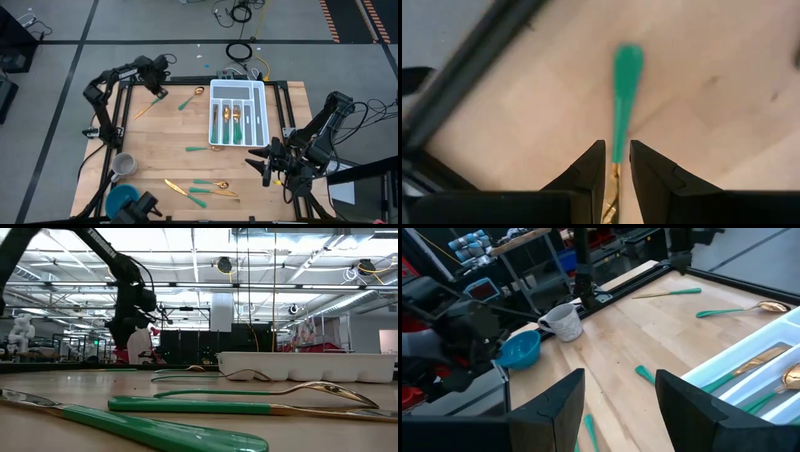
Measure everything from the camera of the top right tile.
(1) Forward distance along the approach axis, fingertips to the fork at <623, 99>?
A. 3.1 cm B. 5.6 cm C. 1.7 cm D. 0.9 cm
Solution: B.
